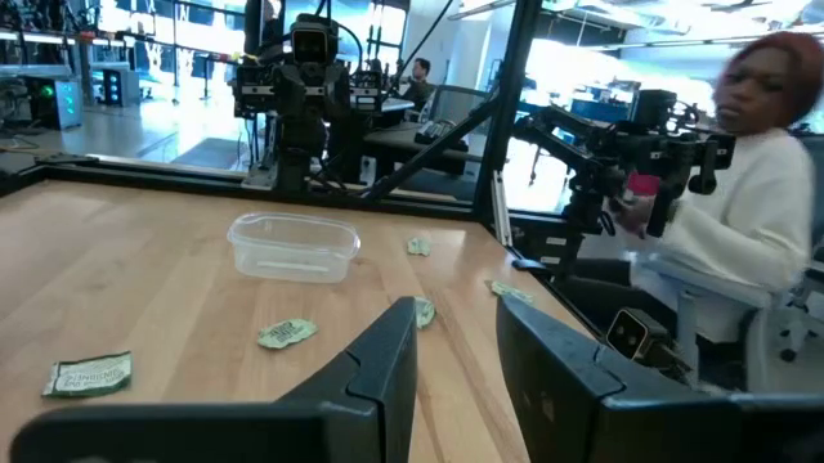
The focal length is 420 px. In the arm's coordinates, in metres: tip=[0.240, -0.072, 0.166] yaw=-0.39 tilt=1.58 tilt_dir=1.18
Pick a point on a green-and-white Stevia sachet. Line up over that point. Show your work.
Green-and-white Stevia sachet: pixel (95, 377)
Spot straight below the gripper: below the picture
Gap right in the picture ~ -0.207 m
Gap up in the picture ~ 0.144 m
Picture right, in the arm's axes = (cos(yaw), sin(yaw)) = (cos(-0.39), sin(-0.39)) = (0.925, -0.380)
Picture up, in the arm's axes = (-sin(yaw), cos(yaw)) = (0.380, 0.925)
Move = gap right * picture right + gap up * picture up = -0.207 * (0.925, -0.380) + 0.144 * (0.380, 0.925) = (-0.137, 0.212) m
Goal = tip + move = (0.240, -0.072) + (-0.137, 0.212) = (0.103, 0.140) m
Distance to move = sqrt((-0.137)**2 + 0.212**2) = 0.252 m
Lined up before the move (within 0.02 m)? 0.252 >= 0.02, so no
